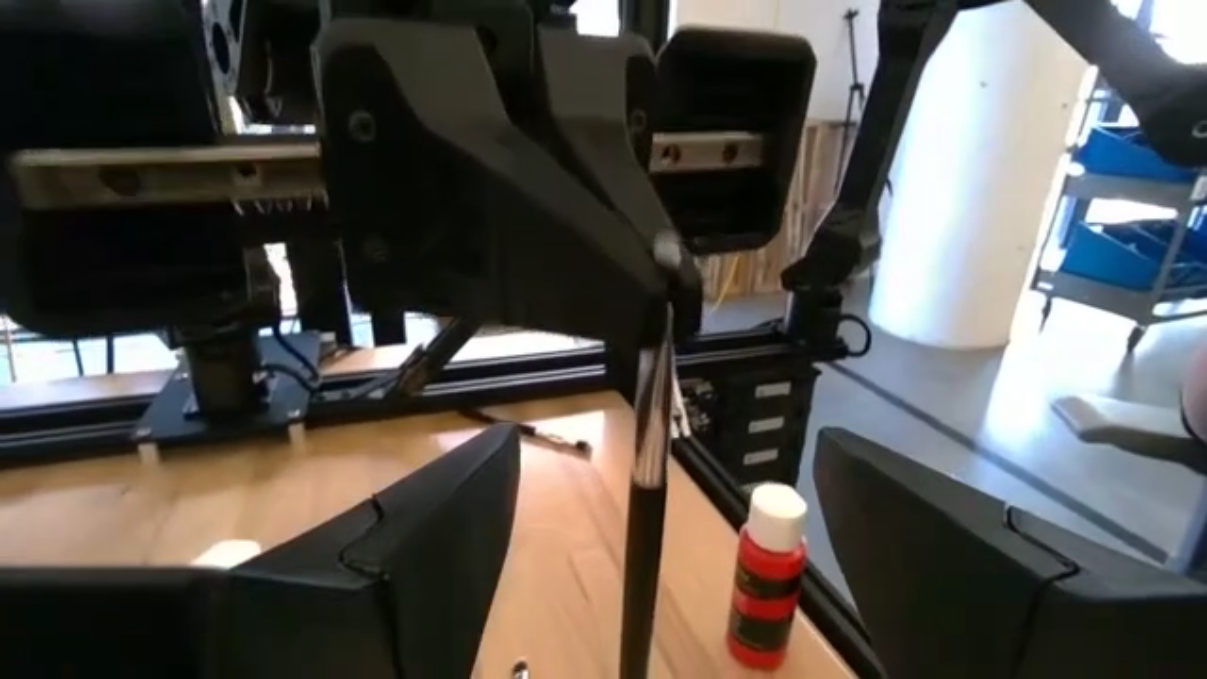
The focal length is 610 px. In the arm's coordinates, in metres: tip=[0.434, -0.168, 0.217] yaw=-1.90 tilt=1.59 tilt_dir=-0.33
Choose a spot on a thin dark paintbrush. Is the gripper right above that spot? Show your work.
Thin dark paintbrush: pixel (644, 510)
Going straight down, the gripper lands at: (665, 452)
Error right in the picture: about -0.005 m
Error up in the picture: about -0.011 m
Picture right, in the arm's axes = (cos(yaw), sin(yaw)) = (cos(-1.90), sin(-1.90)) = (-0.323, -0.946)
Picture up, in the arm's axes = (-sin(yaw), cos(yaw)) = (0.946, -0.323)
Move = error right * picture right + error up * picture up = -0.005 * (-0.323, -0.946) + (-0.011) * (0.946, -0.323) = (-0.009, 0.008) m
New position = tip + move = (0.434, -0.168) + (-0.009, 0.008) = (0.425, -0.160) m
Length of the move = sqrt((-0.009)^2 + 0.008^2) = 0.012 m
Lined up (within 0.02 m)? 0.012 < 0.02, so yes
